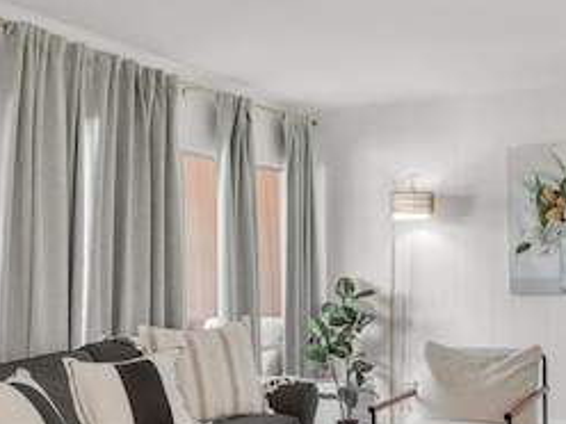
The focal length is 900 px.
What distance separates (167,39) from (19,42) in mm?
906

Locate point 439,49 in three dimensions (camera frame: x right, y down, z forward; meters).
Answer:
(0.88, -0.92, 5.02)

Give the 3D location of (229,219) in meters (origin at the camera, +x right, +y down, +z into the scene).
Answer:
(-0.34, 0.05, 5.77)

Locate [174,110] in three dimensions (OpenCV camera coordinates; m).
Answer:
(-0.61, -0.58, 5.14)

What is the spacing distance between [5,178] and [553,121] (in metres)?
3.87

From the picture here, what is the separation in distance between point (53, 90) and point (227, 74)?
1581 mm

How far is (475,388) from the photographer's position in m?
4.71

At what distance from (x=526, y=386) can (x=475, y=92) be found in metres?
2.47

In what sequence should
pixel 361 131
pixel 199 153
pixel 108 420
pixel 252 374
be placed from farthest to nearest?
pixel 361 131, pixel 199 153, pixel 252 374, pixel 108 420

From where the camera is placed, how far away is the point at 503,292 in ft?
21.0

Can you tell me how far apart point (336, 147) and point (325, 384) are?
6.17 feet

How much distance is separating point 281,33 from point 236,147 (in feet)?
4.48

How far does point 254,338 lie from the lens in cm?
580

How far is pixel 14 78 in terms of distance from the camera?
160 inches

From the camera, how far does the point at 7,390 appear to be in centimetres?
328

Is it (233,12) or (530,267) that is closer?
(233,12)

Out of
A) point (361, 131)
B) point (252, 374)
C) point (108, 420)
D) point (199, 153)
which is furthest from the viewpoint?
point (361, 131)

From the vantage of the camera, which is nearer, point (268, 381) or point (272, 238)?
point (268, 381)

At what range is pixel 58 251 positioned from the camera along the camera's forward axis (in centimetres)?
422

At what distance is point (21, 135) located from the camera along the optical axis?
4.11m

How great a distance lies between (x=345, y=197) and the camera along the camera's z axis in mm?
7016

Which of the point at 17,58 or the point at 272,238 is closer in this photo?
the point at 17,58

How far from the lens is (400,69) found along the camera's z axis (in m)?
5.56
